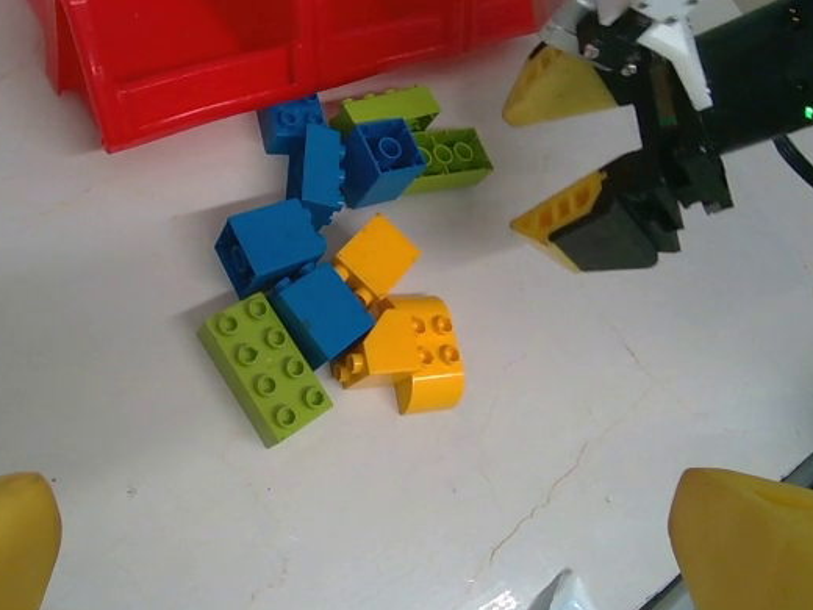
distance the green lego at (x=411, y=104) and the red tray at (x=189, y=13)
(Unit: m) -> approximately 0.140 m
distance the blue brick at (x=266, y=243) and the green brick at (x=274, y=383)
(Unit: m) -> approximately 0.065 m
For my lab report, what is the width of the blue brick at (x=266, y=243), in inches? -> approximately 1.8 in
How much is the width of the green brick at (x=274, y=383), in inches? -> approximately 1.3 in
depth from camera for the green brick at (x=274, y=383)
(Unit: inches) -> approximately 10.7 in
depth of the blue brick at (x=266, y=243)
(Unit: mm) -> approximately 286 mm
